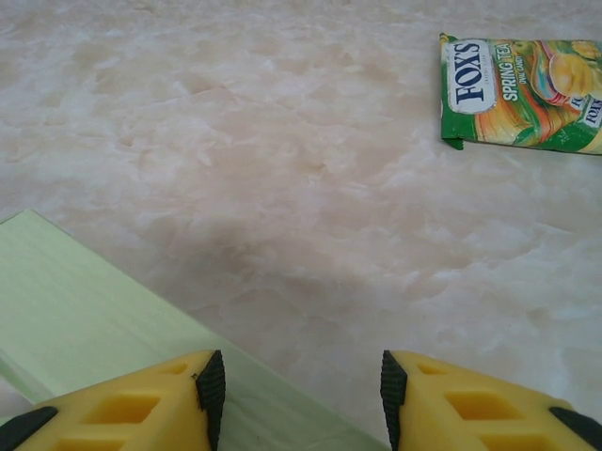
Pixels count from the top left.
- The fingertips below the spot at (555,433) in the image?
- No.
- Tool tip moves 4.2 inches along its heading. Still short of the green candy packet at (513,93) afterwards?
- yes
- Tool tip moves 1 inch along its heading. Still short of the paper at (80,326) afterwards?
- no
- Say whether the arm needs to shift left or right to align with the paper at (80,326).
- Left, no doubt.
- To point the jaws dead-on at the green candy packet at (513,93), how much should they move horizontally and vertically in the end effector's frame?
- You'd move 16.1 centimetres right and 4.5 centimetres up.
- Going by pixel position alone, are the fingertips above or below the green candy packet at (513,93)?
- The fingertips appear below the green candy packet at (513,93) in the camera image.
